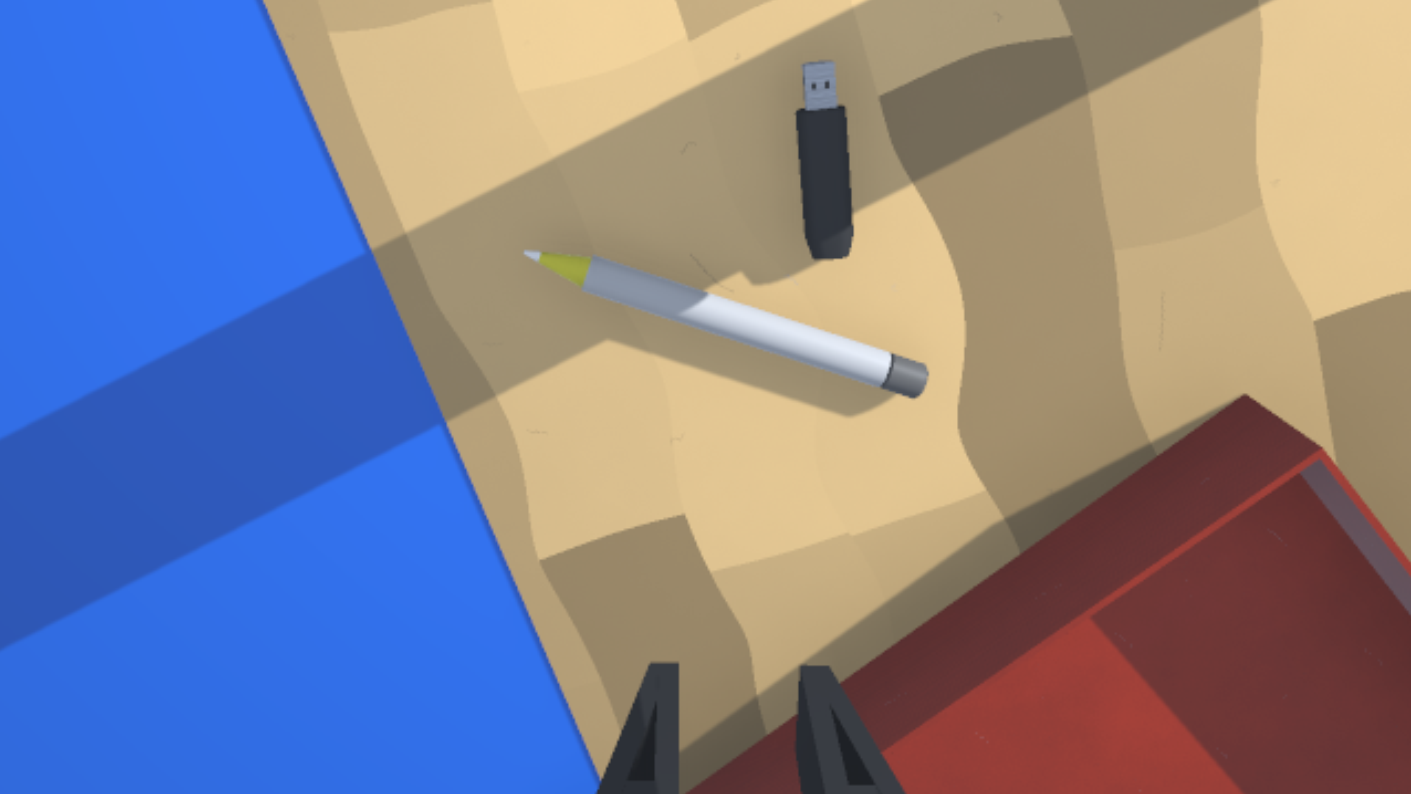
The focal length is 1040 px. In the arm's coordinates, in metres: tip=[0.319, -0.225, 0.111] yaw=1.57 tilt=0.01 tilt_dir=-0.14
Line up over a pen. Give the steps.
Pen: at (739, 321)
Going straight down, the gripper lands at: (709, 349)
Error right in the image: about 0.008 m
Error up in the image: about 0.012 m
Image right, in the arm's axes = (cos(yaw), sin(yaw)) = (cos(1.57), sin(1.57)) = (0.001, 1.000)
Image up, in the arm's axes = (-sin(yaw), cos(yaw)) = (-1.000, 0.001)
Move = error right * image right + error up * image up = 0.008 * (0.001, 1.000) + 0.012 * (-1.000, 0.001) = (-0.012, 0.008) m
Goal = tip + move = (0.319, -0.225) + (-0.012, 0.008) = (0.307, -0.217) m
Distance to move = sqrt((-0.012)^2 + 0.008^2) = 0.014 m
Lined up to begin with (within 0.02 m)? 0.014 < 0.02, so yes
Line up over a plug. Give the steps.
Plug: at (823, 164)
Going straight down, the gripper lands at: (709, 349)
Error right in the image: about 0.029 m
Error up in the image: about 0.056 m
Image right, in the arm's axes = (cos(yaw), sin(yaw)) = (cos(1.57), sin(1.57)) = (0.001, 1.000)
Image up, in the arm's axes = (-sin(yaw), cos(yaw)) = (-1.000, 0.001)
Move = error right * image right + error up * image up = 0.029 * (0.001, 1.000) + 0.056 * (-1.000, 0.001) = (-0.056, 0.029) m
Goal = tip + move = (0.319, -0.225) + (-0.056, 0.029) = (0.263, -0.196) m
Distance to move = sqrt((-0.056)^2 + 0.029^2) = 0.063 m
Lined up to begin with (within 0.02 m)? 0.063 >= 0.02, so no
